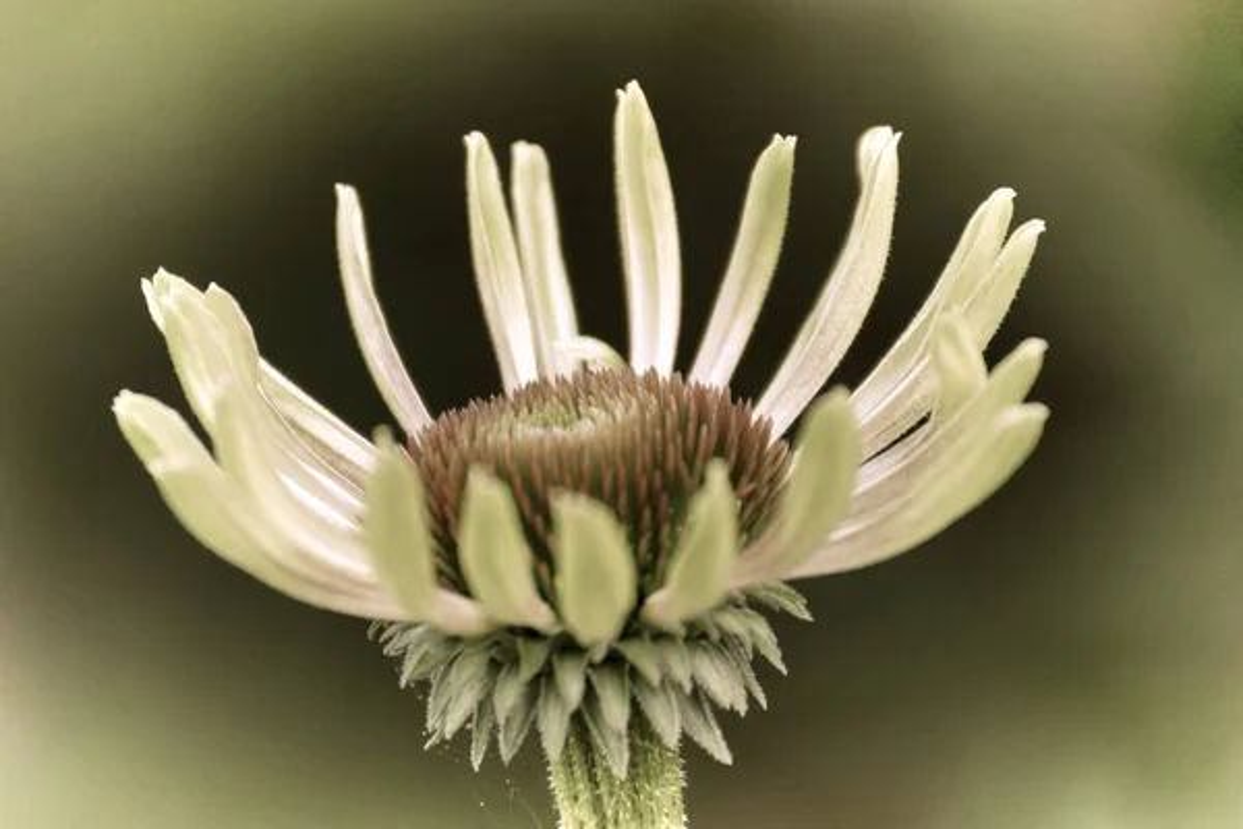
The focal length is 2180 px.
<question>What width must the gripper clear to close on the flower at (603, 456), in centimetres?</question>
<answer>About 5.0 cm</answer>
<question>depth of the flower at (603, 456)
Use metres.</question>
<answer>About 0.132 m</answer>
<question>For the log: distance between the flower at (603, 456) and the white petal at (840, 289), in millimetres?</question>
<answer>About 27 mm</answer>
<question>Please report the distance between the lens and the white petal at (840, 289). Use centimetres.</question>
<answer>About 15.1 cm</answer>
